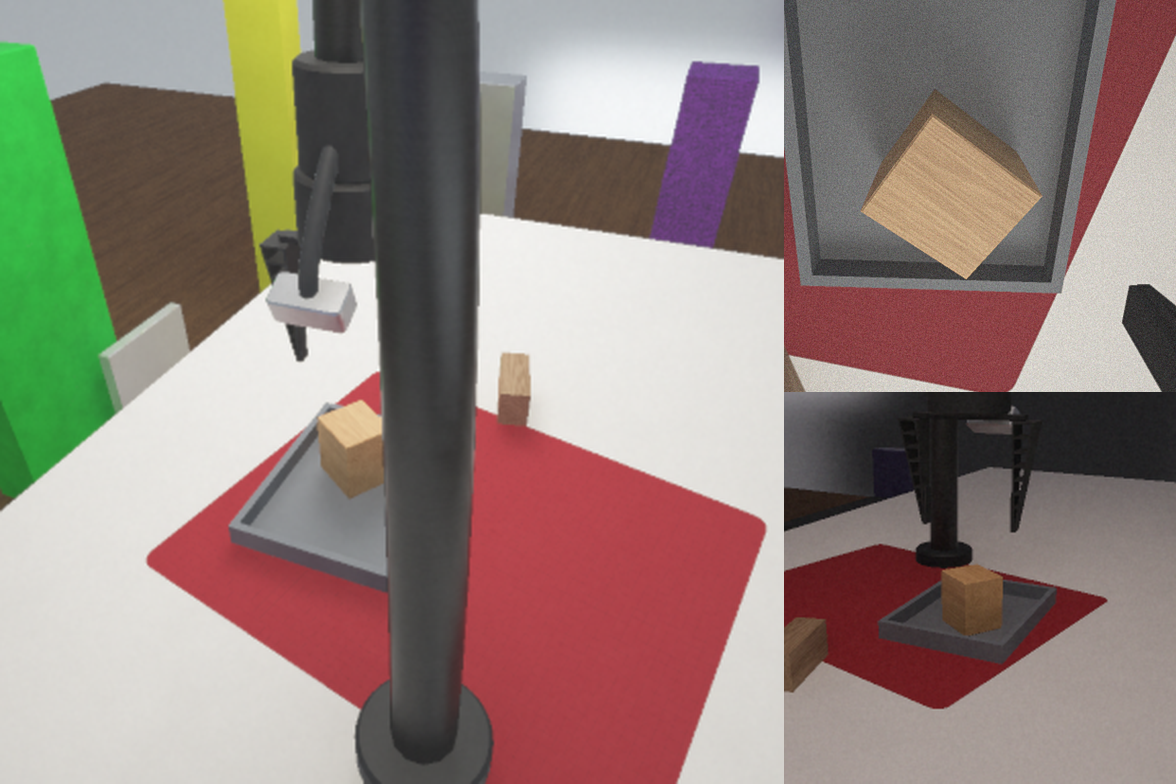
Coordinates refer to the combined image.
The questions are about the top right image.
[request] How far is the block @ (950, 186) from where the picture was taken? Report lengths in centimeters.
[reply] Somewhere near 15.8 centimeters.
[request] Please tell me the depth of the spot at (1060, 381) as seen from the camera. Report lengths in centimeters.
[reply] Maybe 29.1 centimeters.
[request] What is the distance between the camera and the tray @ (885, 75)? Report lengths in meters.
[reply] 0.200 meters.
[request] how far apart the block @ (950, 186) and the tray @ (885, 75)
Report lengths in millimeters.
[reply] Close to 78 millimeters.
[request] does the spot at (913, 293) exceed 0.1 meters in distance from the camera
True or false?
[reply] True
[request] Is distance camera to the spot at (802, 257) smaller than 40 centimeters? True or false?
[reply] True
